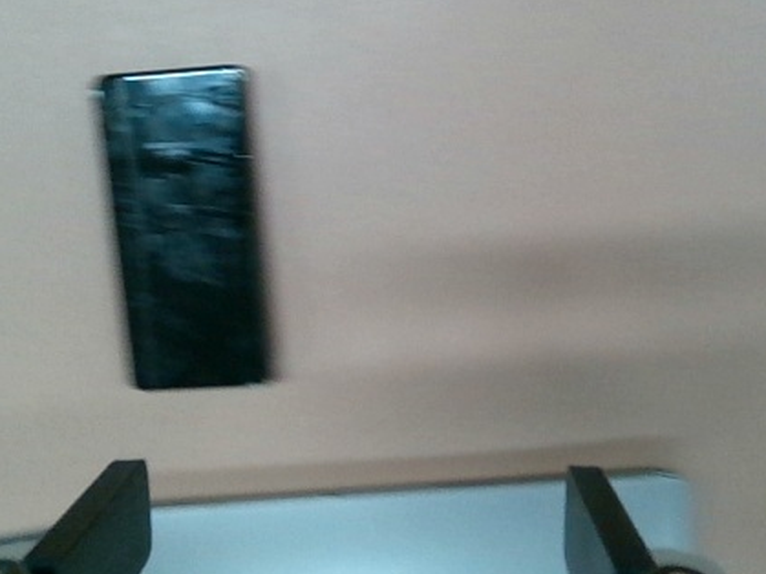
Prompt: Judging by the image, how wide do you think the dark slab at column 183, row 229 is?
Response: roughly 7.3 centimeters

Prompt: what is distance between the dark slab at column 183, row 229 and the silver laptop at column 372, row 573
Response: roughly 20.8 centimeters

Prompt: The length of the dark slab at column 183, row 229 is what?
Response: roughly 16.2 centimeters

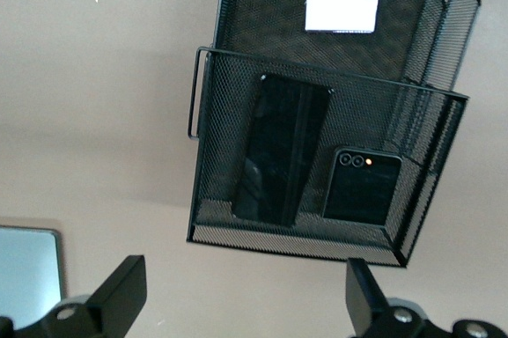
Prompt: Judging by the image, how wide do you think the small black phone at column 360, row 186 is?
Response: roughly 6.8 centimeters

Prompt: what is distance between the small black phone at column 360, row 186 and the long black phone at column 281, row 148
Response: roughly 9.5 centimeters

